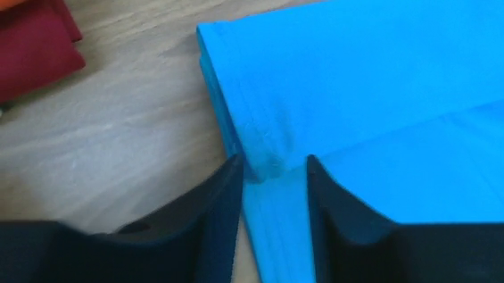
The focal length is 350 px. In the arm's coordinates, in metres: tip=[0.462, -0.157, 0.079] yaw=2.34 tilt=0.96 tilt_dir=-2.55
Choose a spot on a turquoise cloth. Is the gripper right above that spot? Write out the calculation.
Turquoise cloth: pixel (426, 92)
Where the gripper would land: (259, 158)
Error right in the picture ≈ 0.113 m
Error up in the picture ≈ 0.041 m
Picture right, in the arm's axes = (cos(yaw), sin(yaw)) = (cos(2.34), sin(2.34)) = (-0.696, 0.718)
Picture up, in the arm's axes = (-sin(yaw), cos(yaw)) = (-0.718, -0.696)
Move = error right × picture right + error up × picture up = 0.113 × (-0.696, 0.718) + 0.041 × (-0.718, -0.696) = (-0.108, 0.053) m
Target = tip + move = (0.462, -0.157) + (-0.108, 0.053) = (0.354, -0.104) m
Length of the move = √((-0.108)² + 0.053²) = 0.120 m
Lined up (within 0.02 m)? 0.120 ≥ 0.02, so no
